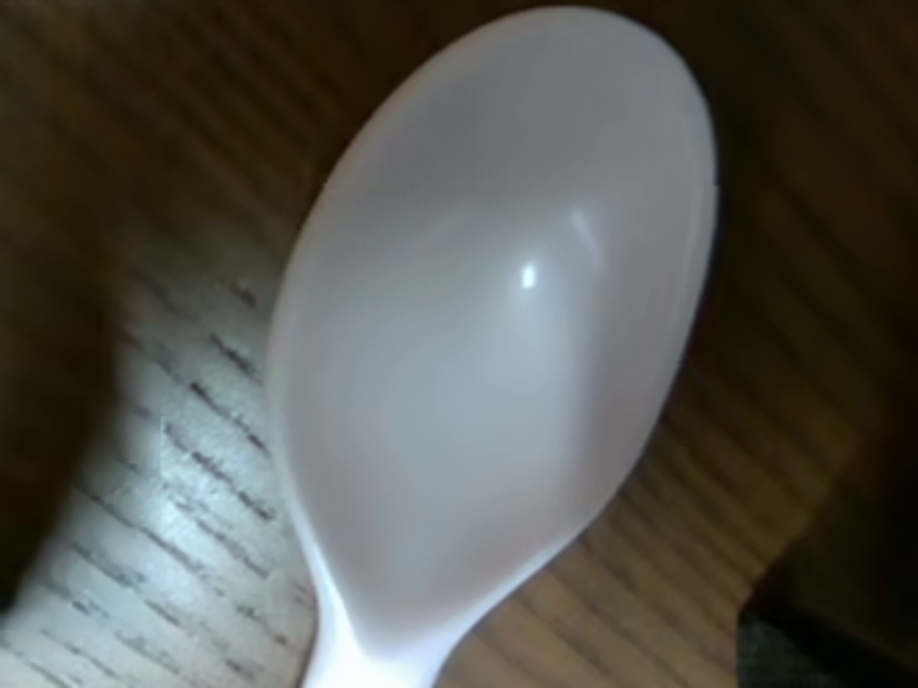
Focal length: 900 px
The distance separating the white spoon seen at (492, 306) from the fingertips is 43 millimetres.
